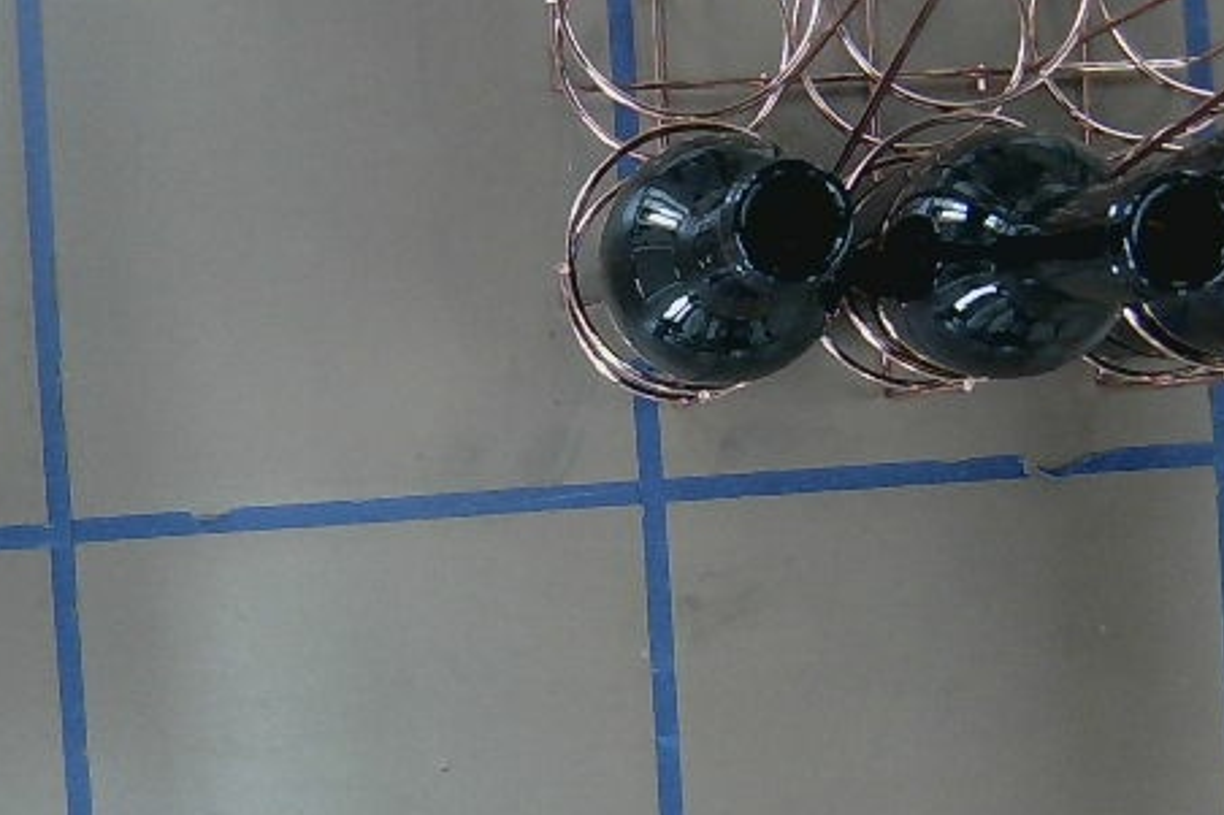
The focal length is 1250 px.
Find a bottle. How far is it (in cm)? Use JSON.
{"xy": [729, 236], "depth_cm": 26.8}
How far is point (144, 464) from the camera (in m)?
0.52
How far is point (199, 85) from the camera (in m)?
0.52
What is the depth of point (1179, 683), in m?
0.52
